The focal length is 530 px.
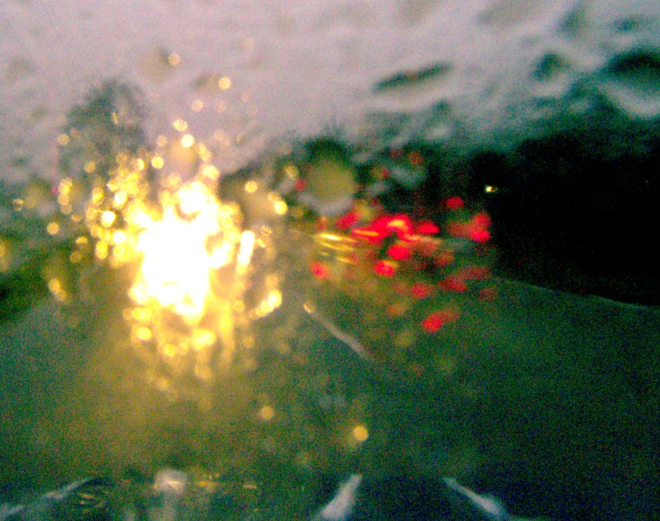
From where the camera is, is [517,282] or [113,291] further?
[113,291]

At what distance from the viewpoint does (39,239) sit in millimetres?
48030

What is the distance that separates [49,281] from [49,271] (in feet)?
7.84

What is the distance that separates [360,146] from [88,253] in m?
24.4

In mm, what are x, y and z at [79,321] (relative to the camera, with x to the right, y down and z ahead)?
(-3547, 914, 7105)

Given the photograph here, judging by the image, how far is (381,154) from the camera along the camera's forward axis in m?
36.7

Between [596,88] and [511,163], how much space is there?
3.05m

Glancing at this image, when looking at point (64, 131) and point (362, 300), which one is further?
point (64, 131)

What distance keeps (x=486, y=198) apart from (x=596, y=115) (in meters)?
4.35

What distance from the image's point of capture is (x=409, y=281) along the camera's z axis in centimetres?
801

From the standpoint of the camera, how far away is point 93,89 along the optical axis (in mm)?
36309

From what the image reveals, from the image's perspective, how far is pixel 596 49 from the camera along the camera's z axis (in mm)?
22390

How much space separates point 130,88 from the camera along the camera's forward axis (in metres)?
37.7

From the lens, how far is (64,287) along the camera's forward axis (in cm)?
1005

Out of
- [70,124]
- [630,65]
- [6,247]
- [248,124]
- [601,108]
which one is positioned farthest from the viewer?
[6,247]

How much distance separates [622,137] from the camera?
16368mm

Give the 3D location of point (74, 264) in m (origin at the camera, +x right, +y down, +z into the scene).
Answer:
(-6.82, 0.20, 13.26)

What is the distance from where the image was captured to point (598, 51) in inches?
927

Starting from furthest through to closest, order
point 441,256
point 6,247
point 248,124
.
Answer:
point 6,247 > point 441,256 > point 248,124

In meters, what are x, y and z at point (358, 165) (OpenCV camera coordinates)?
(1.49, -6.14, 35.62)

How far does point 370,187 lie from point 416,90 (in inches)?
257

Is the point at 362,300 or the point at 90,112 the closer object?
the point at 362,300

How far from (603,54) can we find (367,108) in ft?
48.6
